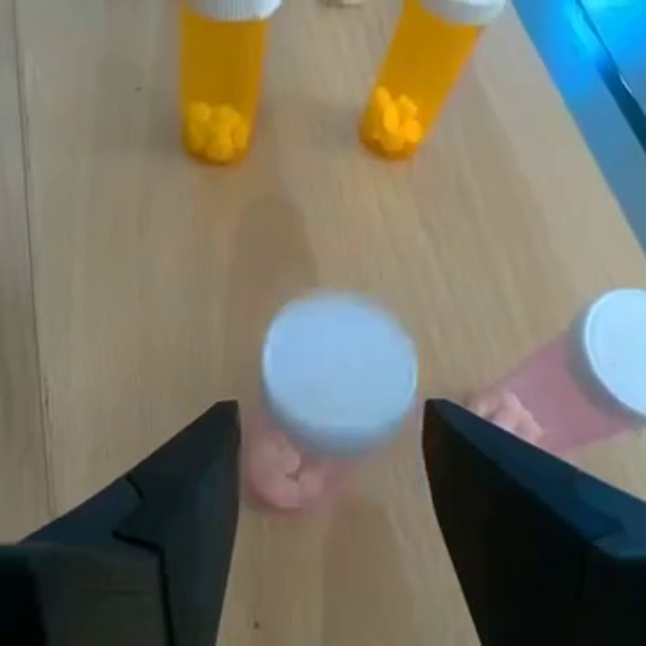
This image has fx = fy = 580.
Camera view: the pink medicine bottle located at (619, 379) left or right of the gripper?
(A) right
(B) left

A

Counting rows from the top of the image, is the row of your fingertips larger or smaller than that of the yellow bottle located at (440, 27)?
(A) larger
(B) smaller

A

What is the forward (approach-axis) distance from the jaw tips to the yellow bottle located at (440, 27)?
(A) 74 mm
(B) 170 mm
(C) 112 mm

A

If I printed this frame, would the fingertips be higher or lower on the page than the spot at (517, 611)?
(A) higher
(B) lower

A

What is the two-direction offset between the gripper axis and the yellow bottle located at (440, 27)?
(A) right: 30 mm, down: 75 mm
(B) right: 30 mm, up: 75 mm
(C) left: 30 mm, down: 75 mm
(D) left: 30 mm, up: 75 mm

B

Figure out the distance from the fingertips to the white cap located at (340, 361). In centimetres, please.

1.6 cm.

